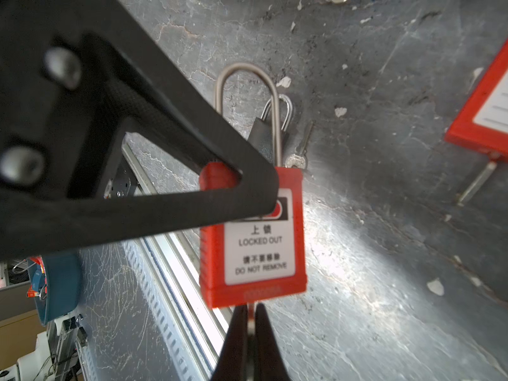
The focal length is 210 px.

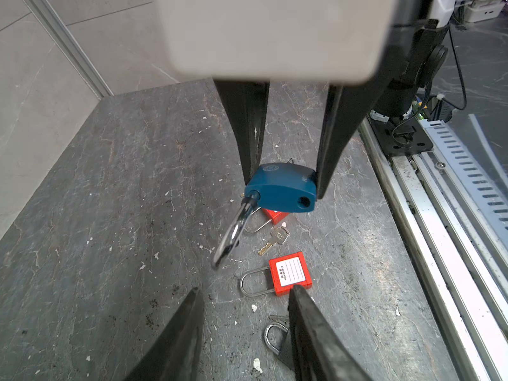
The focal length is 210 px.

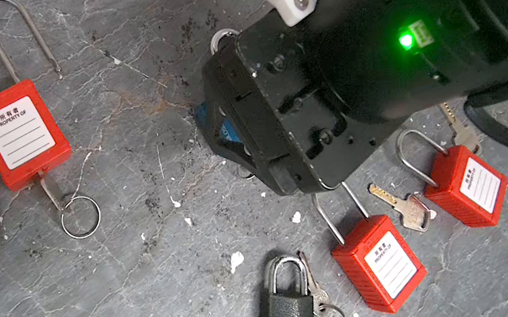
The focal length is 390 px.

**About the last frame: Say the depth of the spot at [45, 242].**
It's about 197 millimetres away.

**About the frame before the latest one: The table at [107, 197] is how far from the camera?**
It's about 419 millimetres away.

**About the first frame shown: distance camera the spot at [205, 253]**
Looks like 71 millimetres.

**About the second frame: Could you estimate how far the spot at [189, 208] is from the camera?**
Around 371 millimetres.

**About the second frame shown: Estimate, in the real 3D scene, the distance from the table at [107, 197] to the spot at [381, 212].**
About 489 millimetres apart.

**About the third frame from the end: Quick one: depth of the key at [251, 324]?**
Somewhere near 77 millimetres.

